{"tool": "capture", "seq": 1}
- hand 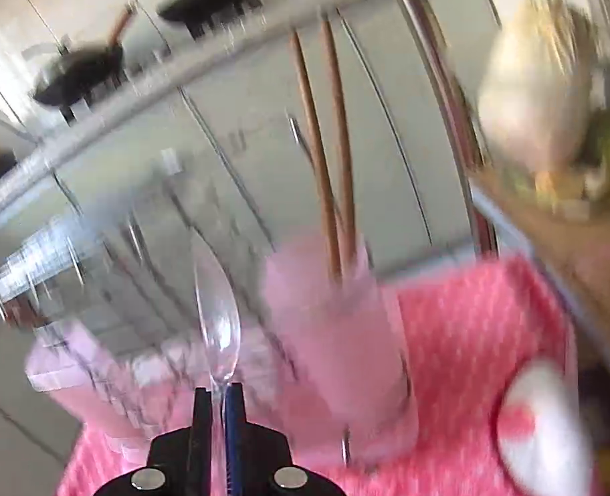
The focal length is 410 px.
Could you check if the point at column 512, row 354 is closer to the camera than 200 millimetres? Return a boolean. false
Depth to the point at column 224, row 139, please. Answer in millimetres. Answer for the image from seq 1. 924 millimetres
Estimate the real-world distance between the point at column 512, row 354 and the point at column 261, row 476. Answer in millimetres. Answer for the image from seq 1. 279 millimetres
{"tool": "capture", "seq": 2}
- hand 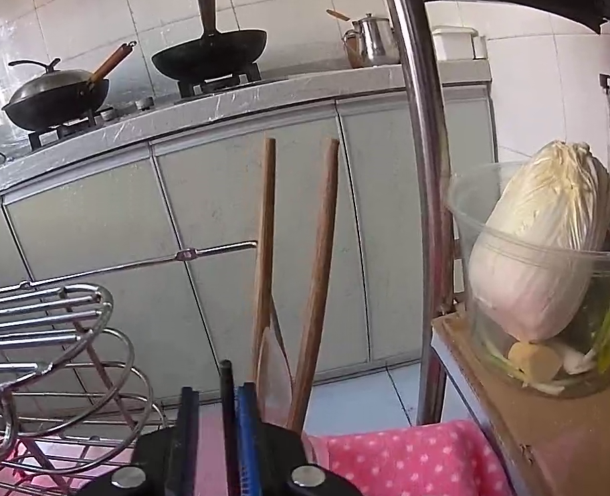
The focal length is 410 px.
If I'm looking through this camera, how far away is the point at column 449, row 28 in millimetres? 817 millimetres
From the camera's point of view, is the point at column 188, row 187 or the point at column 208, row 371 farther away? the point at column 208, row 371
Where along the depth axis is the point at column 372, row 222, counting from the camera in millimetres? 934 millimetres
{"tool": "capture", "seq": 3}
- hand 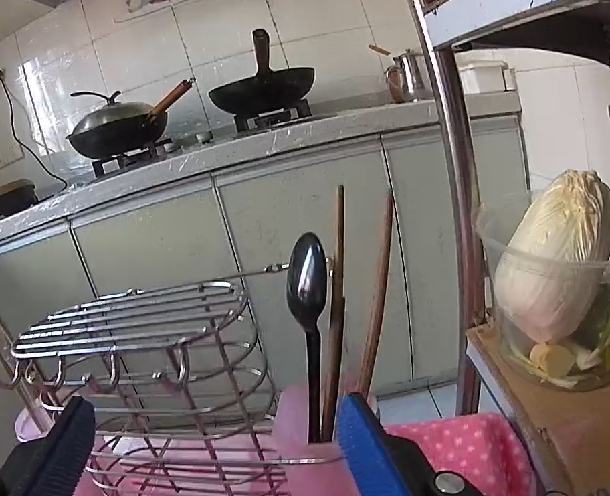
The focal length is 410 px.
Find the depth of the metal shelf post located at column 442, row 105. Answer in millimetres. 453 millimetres
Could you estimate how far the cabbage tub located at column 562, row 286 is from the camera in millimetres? 340 millimetres
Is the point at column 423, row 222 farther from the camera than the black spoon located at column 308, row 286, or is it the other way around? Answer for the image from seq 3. the point at column 423, row 222
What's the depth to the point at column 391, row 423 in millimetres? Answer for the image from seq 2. 953 millimetres
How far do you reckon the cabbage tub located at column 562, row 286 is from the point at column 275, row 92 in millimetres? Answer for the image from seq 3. 906 millimetres
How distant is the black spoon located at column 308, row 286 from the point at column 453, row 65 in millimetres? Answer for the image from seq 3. 353 millimetres
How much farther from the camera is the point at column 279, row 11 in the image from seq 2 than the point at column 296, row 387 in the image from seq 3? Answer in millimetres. 991 millimetres
